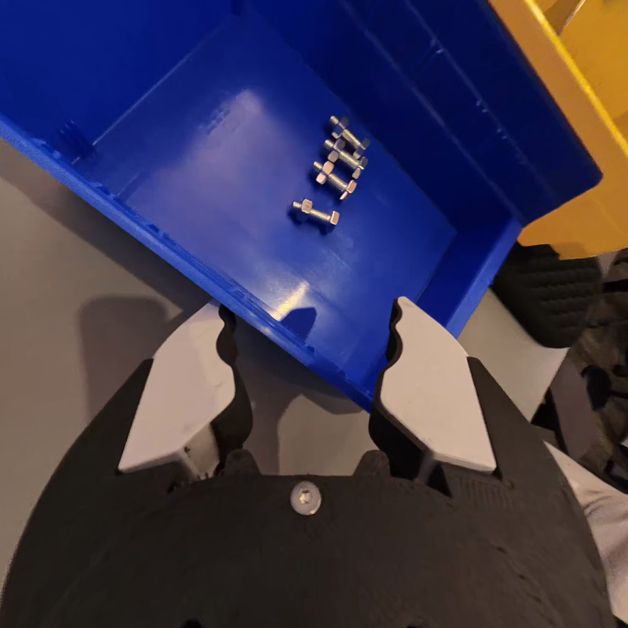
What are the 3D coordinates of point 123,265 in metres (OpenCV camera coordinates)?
(-0.129, -0.033, 0.179)

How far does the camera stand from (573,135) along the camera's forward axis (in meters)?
0.156

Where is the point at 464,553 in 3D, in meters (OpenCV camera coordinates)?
(0.025, 0.039, 0.043)

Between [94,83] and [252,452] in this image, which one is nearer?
[94,83]

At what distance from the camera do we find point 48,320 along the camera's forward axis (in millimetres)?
166

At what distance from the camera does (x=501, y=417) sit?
0.068 meters

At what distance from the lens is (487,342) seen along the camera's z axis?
11.11 inches

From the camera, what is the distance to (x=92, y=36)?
0.430 ft

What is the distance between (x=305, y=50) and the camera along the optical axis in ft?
0.668

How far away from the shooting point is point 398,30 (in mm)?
162

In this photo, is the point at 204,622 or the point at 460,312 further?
the point at 460,312

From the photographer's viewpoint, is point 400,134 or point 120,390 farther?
point 400,134

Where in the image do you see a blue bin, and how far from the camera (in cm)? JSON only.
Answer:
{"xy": [112, 203], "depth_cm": 9.7}

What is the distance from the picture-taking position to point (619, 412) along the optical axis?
1542 millimetres

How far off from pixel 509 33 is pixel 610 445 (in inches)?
90.80

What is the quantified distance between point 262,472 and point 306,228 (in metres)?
0.198

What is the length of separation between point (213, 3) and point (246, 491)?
277 mm

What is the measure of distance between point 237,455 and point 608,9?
0.443 m
